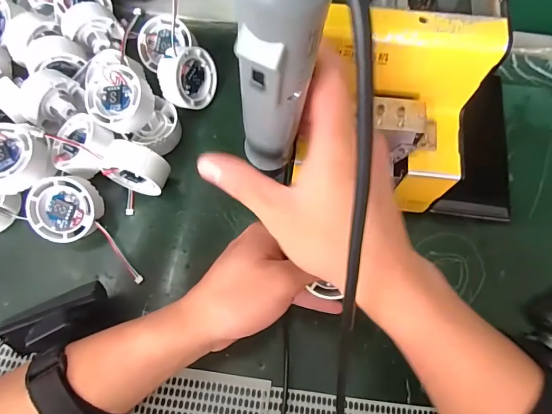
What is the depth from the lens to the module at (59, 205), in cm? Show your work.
Opposite edges: (24, 209), (104, 209)
Actual span across the view ≈ 6.8 cm
Span in the image = 104 − 24 = 80 px
Focal length ≈ 390 px
Depth = focal length × actual span ÷ span in the image = 390 × 6.8 ÷ 80 = 33.1 cm
